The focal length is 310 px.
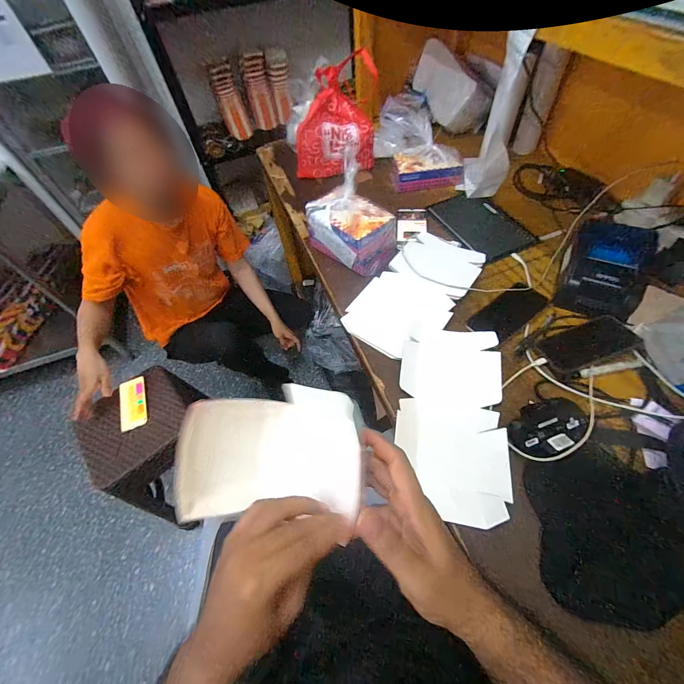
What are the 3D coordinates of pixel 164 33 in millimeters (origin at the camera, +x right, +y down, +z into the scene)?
(-716, -1248, 1269)

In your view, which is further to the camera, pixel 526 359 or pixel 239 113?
pixel 239 113

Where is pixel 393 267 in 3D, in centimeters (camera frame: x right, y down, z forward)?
(11.5, -16.7, 69.8)

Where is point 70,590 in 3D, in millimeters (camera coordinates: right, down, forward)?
(-949, 869, 1099)

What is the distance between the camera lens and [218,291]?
49.15 inches

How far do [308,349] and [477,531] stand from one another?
1.04m

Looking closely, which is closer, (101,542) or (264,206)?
(101,542)

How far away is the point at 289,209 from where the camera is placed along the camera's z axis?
0.88m

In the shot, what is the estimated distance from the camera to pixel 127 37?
1295 mm

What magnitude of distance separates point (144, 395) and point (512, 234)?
3.567ft

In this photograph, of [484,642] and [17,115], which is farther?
[17,115]

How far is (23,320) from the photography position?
1448mm

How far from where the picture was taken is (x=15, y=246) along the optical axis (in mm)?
1322

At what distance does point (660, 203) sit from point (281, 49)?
1.57 meters

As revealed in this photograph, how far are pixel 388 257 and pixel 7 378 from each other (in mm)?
1826

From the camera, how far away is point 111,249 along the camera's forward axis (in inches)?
35.93

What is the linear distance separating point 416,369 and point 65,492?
1551mm

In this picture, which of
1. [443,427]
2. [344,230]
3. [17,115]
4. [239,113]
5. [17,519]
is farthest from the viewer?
[239,113]

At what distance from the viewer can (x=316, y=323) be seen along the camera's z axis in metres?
1.36

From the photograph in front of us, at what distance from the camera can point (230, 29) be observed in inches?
50.62

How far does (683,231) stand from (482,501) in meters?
0.71

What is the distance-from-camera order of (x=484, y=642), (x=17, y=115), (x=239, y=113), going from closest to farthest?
(x=484, y=642) → (x=17, y=115) → (x=239, y=113)

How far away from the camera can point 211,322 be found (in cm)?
129.9
